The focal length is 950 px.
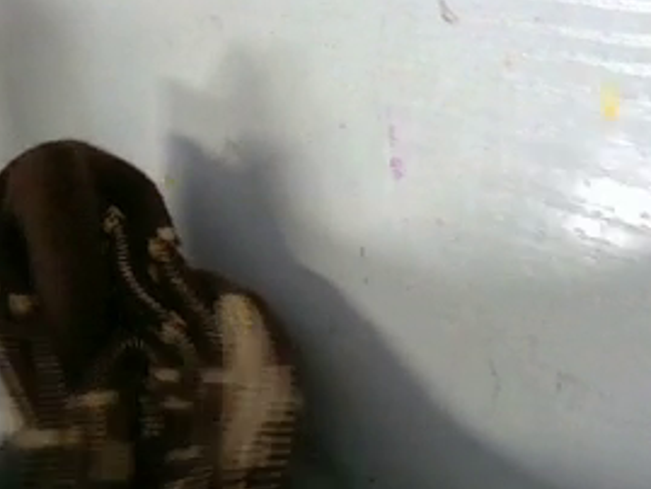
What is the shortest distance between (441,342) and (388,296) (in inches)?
0.42

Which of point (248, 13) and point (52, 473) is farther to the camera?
point (248, 13)

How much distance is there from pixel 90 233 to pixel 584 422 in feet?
0.239

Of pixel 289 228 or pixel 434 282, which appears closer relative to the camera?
pixel 434 282

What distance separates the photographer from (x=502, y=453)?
0.402ft

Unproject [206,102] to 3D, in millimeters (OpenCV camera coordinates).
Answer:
(-20, -23, 156)

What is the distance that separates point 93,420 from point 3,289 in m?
0.025

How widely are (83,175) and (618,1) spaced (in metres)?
0.078

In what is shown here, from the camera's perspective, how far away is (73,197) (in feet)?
0.456

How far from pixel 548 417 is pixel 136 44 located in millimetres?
97

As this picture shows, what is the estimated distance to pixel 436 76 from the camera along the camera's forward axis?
11.8 centimetres

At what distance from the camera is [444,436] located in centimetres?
13.0

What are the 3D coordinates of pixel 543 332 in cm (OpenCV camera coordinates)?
(2.5, 1.0, 11.3)

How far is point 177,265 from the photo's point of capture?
145 mm

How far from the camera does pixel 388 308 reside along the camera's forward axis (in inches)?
5.24

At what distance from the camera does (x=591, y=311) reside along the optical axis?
0.353 ft

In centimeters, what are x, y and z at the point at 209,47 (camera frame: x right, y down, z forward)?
(-1.9, -3.1, 15.2)

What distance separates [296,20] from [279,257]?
0.036m

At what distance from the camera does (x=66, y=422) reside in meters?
0.126

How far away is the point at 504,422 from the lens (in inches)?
4.76
